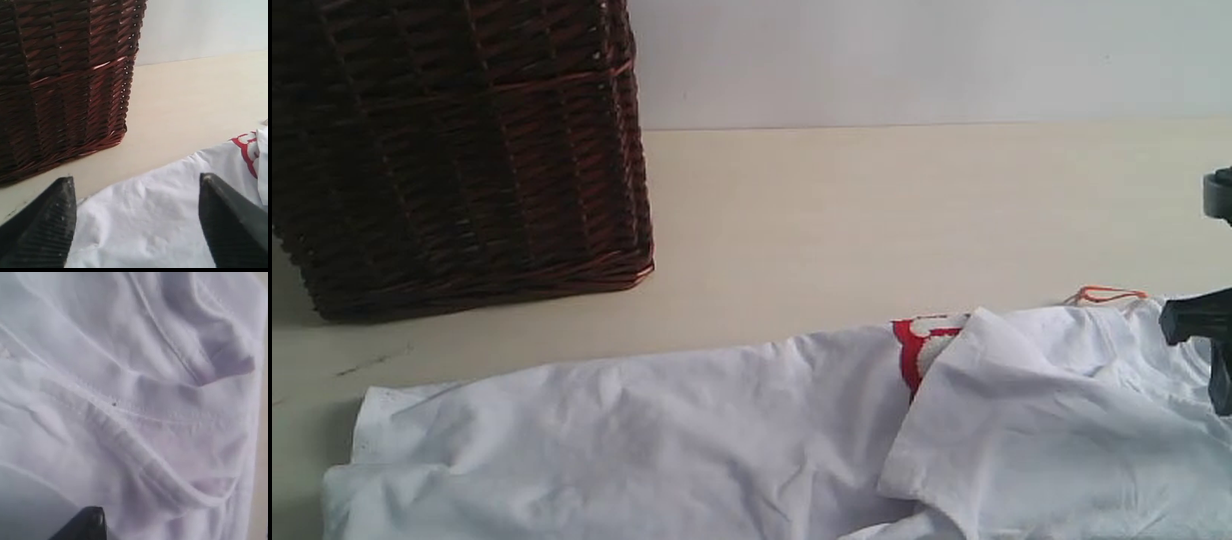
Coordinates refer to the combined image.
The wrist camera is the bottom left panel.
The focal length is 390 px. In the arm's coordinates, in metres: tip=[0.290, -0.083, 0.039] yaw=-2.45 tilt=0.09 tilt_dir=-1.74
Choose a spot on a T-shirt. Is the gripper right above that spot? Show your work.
T-shirt: pixel (130, 425)
Going straight down, the gripper lands at: (180, 475)
Error right in the picture ≈ -0.021 m
Error up in the picture ≈ 0.020 m
Picture right, in the arm's axes = (cos(yaw), sin(yaw)) = (cos(-2.45), sin(-2.45)) = (-0.770, -0.638)
Picture up, in the arm's axes = (-sin(yaw), cos(yaw)) = (0.638, -0.770)
Move = error right · picture right + error up · picture up = -0.021 · (-0.770, -0.638) + 0.020 · (0.638, -0.770) = (0.029, -0.002) m
Target = tip + move = (0.290, -0.083) + (0.029, -0.002) = (0.319, -0.085) m
Distance to move = √(0.029² + (-0.002)²) = 0.029 m
Lined up (within 0.02 m)? 0.029 ≥ 0.02, so no
